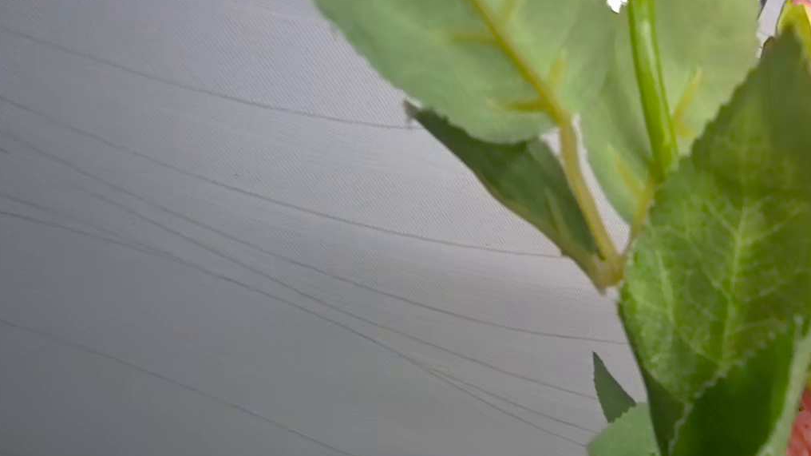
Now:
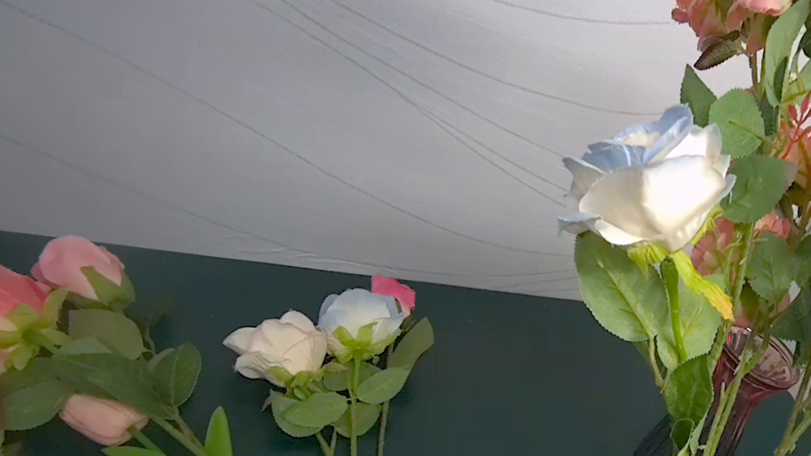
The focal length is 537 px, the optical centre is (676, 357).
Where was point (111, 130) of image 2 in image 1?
[92, 427]
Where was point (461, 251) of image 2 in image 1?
out of view
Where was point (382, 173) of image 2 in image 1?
[383, 438]
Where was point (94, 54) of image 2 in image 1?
[82, 356]
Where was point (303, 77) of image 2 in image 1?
[297, 351]
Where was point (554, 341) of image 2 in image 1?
out of view
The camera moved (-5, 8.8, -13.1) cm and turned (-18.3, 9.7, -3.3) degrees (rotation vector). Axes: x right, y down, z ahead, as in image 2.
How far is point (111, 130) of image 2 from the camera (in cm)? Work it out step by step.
In image 1: (92, 427)
Lens distortion: small, but non-square pixels can throw off triangulation
Depth ≈ 49.1 cm
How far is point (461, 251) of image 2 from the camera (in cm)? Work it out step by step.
In image 1: out of view, so can't triangulate
Depth ≈ 72.5 cm
